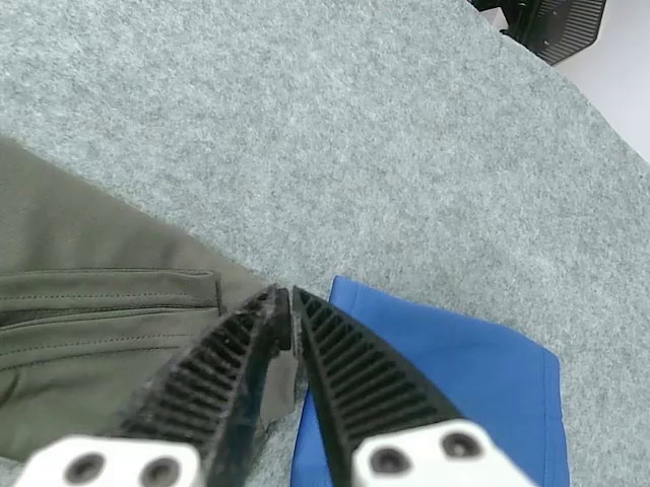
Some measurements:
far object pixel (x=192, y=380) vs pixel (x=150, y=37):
pixel (x=150, y=37)
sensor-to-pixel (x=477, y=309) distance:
0.317 m
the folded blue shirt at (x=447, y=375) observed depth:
0.271 m
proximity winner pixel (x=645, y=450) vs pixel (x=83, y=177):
pixel (x=83, y=177)
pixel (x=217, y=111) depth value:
0.269 m
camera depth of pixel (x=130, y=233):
0.241 m
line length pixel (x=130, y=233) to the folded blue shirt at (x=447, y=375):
0.195 m
